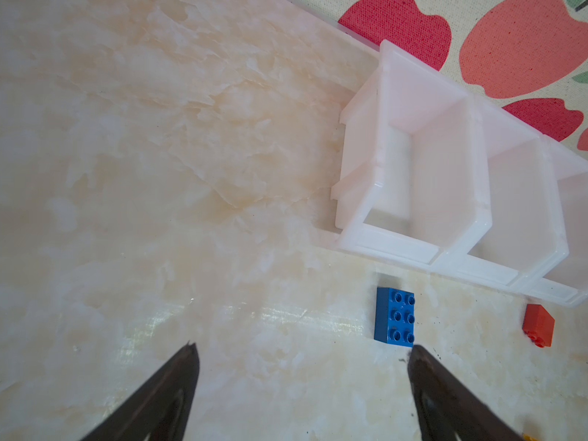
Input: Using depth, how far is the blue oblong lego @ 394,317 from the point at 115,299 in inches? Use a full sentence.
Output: The real-world distance between the blue oblong lego @ 394,317 and the point at 115,299 is approximately 9.2 inches.
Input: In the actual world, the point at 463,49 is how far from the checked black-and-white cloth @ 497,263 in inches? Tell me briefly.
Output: This photo doesn't show any checked black-and-white cloth.
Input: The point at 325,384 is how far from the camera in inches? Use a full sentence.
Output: Looking through the camera, the point at 325,384 is about 8.7 inches away.
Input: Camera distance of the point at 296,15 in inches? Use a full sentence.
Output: Along the camera's viewing axis, the point at 296,15 is 11.9 inches out.
